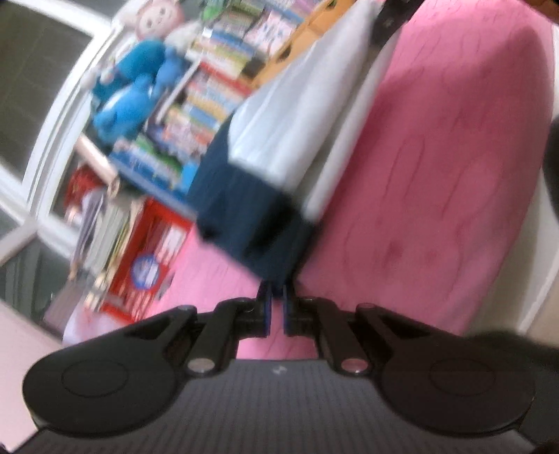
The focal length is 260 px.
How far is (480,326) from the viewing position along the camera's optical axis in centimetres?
7.2

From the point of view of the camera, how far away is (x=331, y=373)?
0.186ft

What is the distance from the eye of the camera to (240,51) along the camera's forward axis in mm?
598

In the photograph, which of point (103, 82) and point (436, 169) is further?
point (103, 82)

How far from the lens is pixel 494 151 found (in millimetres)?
98

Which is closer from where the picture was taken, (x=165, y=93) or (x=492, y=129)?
(x=492, y=129)

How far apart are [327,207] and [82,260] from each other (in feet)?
2.178

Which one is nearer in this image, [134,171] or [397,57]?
[397,57]

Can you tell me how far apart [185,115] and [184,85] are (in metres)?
0.079

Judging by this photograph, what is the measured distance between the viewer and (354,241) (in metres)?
0.161

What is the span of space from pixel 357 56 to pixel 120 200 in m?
0.582

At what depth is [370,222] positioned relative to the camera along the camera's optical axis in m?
0.157

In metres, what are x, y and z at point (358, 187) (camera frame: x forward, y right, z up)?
(0.185, 0.058, 0.029)

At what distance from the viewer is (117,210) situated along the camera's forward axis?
0.508 m

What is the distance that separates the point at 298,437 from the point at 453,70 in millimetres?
243

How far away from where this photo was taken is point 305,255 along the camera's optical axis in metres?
0.195

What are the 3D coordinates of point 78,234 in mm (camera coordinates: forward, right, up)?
(510, -499, -22)
